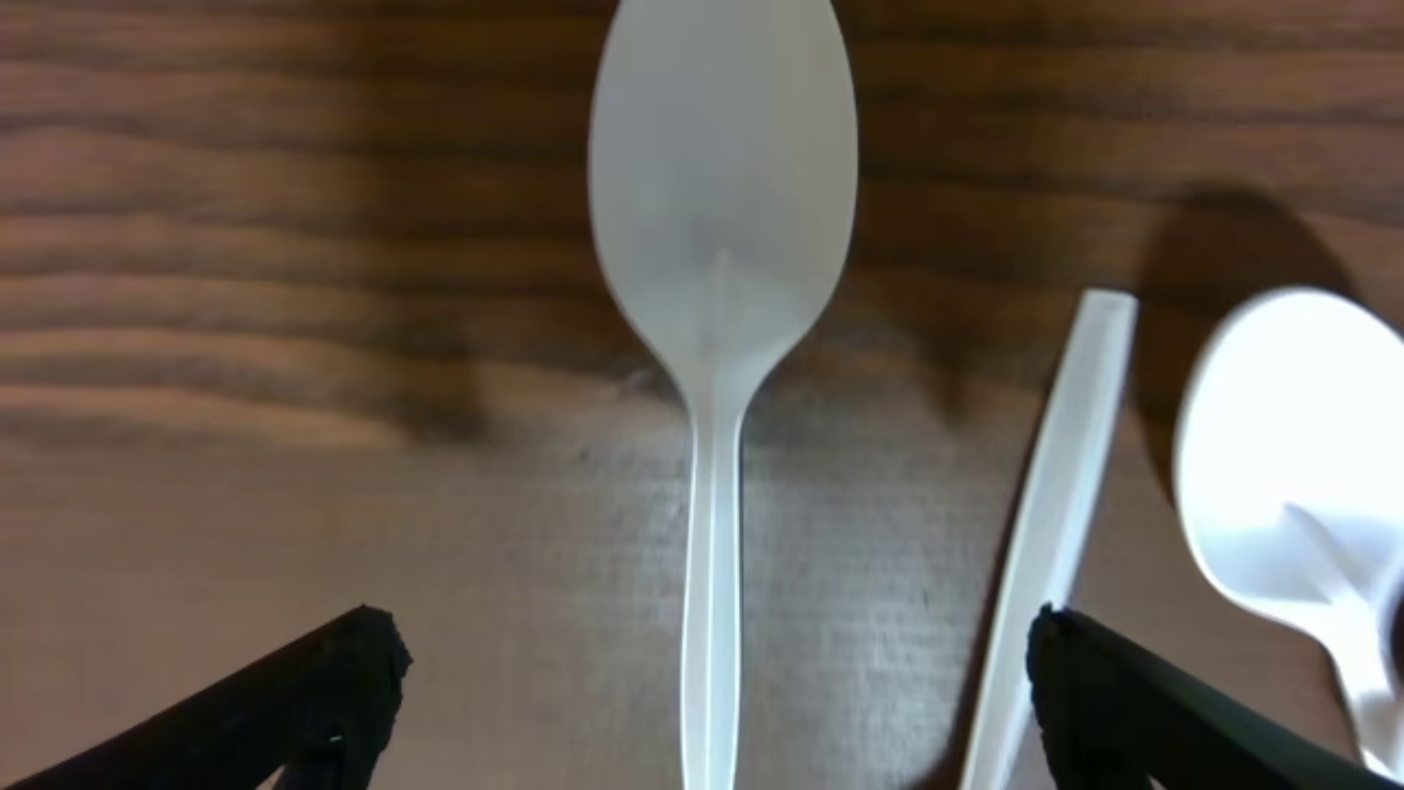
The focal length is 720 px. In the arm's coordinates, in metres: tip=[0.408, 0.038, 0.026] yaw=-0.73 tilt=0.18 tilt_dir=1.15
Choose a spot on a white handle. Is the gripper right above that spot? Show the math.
White handle: at (714, 534)
Spot straight below the gripper: (713, 531)
Error right in the picture ≈ -0.001 m
Error up in the picture ≈ -0.001 m
Picture right, in the arm's axes = (cos(yaw), sin(yaw)) = (cos(-0.73), sin(-0.73)) = (0.745, -0.667)
Picture up, in the arm's axes = (-sin(yaw), cos(yaw)) = (0.667, 0.745)
Move = error right × picture right + error up × picture up = -0.001 × (0.745, -0.667) + (-0.001) × (0.667, 0.745) = (-0.001, 0.000) m
Target = tip + move = (0.408, 0.038) + (-0.001, 0.000) = (0.407, 0.038) m
Distance to move = √((-0.001)² + 0.000²) = 0.001 m
Lined up (within 0.02 m)? 0.001 < 0.02, so yes
